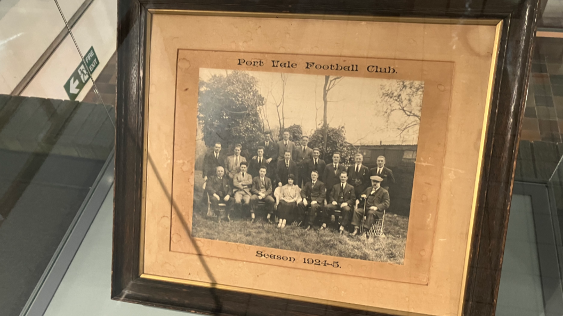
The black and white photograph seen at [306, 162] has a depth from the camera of 60.0 cm.
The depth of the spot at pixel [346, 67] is 57.6 cm.
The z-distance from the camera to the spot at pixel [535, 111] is 63.2 cm.
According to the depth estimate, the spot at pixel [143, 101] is 62.2 cm from the camera.
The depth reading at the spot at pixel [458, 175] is 56.5 cm.
